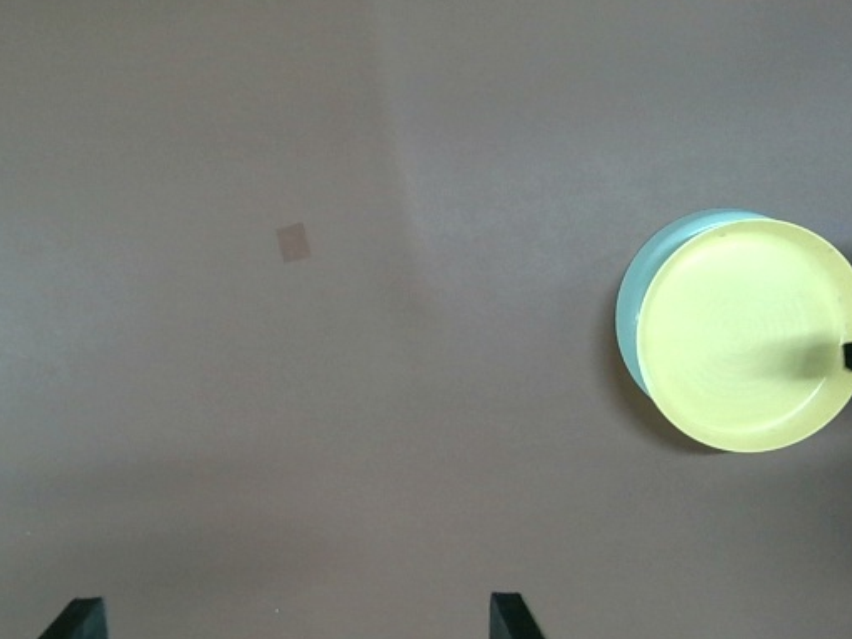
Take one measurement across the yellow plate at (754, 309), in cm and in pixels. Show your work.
True size ≈ 18.7 cm
Opposite edges: (753, 221), (753, 451)
Size in the image = 451 - 221 = 230 px
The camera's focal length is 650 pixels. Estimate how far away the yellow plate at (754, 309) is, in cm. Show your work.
Distance = focal length * true size / size in the image = 650 * 18.7 / 230 = 52.8 cm
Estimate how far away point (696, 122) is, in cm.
53.1
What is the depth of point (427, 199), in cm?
53.9
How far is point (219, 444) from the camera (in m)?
0.55
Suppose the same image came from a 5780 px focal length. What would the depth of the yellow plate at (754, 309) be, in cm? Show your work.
Distance = focal length * true size / size in the image = 5780 * 18.7 / 230 = 469.9 cm
